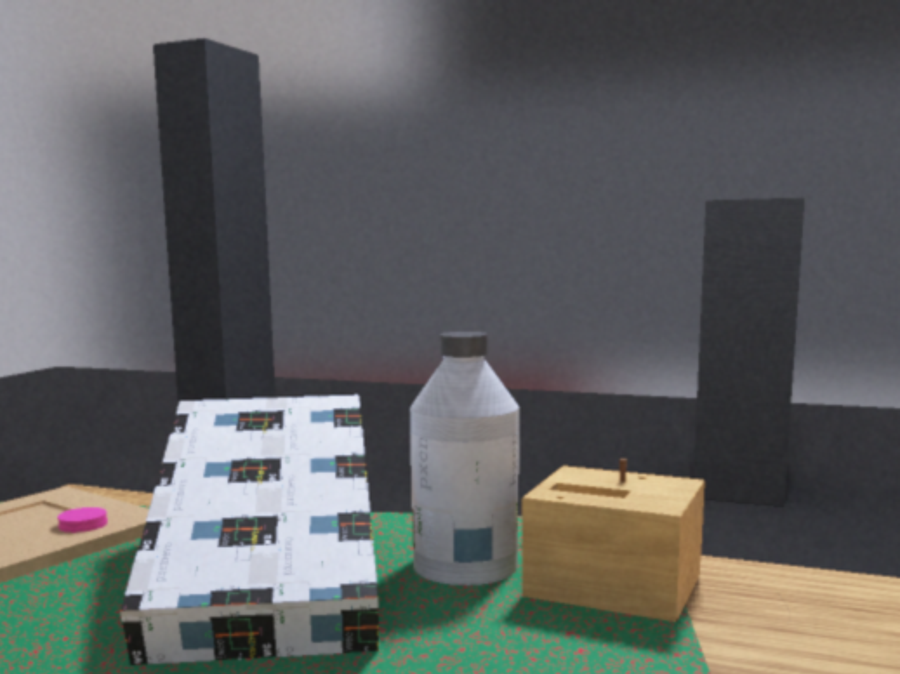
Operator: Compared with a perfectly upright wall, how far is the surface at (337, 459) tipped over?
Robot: roughly 73°
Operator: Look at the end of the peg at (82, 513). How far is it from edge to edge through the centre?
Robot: roughly 34 millimetres
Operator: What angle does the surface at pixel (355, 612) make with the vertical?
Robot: roughly 17°
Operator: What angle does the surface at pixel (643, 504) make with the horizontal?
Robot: roughly 2°
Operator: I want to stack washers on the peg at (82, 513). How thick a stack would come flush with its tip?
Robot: roughly 9 millimetres
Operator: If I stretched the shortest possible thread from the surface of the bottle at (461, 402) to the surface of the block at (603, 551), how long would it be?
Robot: roughly 17 millimetres
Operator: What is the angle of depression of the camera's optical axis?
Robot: roughly 7°
